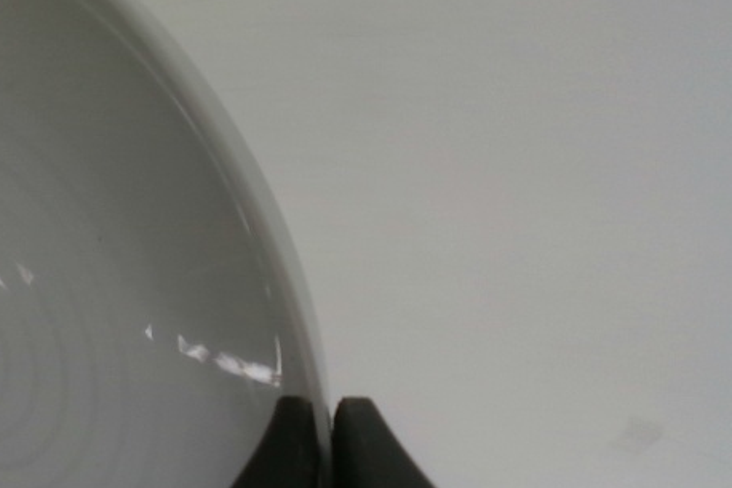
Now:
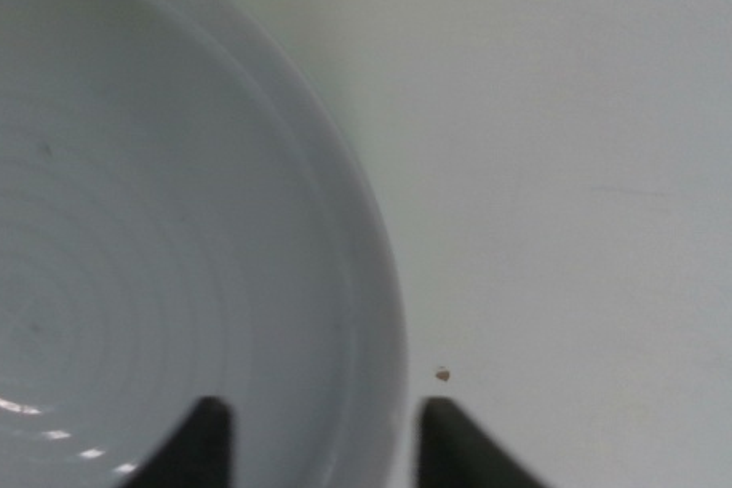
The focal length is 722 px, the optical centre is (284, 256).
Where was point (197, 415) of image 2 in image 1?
on the gripper
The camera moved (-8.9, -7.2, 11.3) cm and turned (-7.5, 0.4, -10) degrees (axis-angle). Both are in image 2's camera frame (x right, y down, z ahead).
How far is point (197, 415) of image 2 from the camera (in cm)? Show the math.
Match in image 1: it moves with the camera, so can't triangulate
Depth by eye ≈ 10.9 cm
